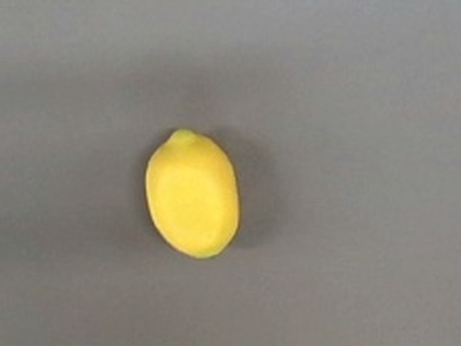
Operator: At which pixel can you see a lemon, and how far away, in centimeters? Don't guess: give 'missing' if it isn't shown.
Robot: <191, 194>, 52.3 cm
